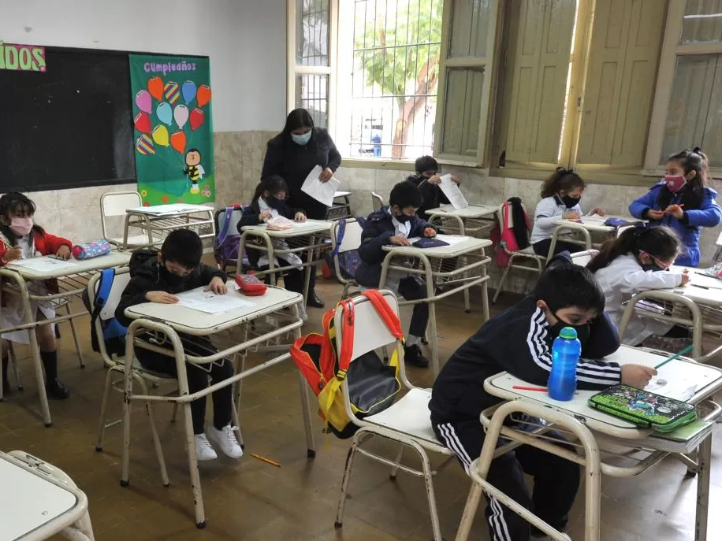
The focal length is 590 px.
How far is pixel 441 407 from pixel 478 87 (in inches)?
152

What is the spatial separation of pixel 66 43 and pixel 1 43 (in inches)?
21.2

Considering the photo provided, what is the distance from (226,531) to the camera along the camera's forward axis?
83.2 inches

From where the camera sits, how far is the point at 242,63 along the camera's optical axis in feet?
21.4

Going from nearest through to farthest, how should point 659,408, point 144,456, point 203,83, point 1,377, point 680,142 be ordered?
point 659,408 → point 144,456 → point 1,377 → point 680,142 → point 203,83

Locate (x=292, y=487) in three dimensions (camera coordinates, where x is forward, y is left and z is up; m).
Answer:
(2.39, 0.28, -0.88)

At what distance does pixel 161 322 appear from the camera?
2.08 metres

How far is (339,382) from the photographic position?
1.91m

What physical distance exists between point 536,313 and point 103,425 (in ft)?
6.38

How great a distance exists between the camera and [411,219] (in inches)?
143

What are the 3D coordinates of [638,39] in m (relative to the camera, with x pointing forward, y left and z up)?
(4.41, -2.06, 1.71)

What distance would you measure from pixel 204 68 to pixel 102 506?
5.01 metres

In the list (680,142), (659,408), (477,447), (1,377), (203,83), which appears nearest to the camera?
(659,408)

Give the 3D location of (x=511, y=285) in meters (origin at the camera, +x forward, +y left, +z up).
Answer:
(5.35, -1.36, -0.13)

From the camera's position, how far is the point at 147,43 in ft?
18.6

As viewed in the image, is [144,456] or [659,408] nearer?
[659,408]

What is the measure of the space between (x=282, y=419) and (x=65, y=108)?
3.70 m

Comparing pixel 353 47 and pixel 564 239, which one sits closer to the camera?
pixel 564 239

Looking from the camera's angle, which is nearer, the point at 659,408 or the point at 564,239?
the point at 659,408

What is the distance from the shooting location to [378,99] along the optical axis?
6.33m

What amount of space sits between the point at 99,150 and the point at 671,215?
4.70 meters

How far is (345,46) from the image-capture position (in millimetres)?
6424

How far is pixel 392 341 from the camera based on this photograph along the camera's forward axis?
7.14ft
